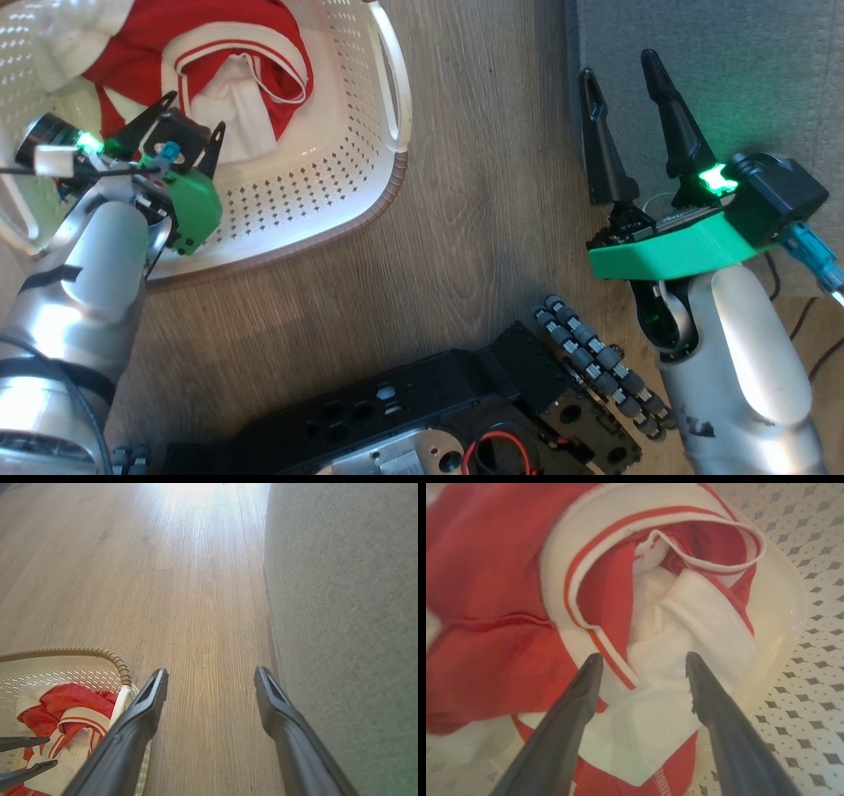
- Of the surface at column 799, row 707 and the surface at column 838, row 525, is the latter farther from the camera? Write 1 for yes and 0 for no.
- 0
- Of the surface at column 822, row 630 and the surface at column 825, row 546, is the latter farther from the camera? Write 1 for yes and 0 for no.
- 0
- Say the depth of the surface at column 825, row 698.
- 0.111 metres
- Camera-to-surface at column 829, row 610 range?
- 0.123 metres
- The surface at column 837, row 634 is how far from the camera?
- 0.119 metres
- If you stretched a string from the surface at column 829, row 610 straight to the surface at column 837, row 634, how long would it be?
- 0.016 metres
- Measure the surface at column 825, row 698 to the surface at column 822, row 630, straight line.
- 0.046 metres
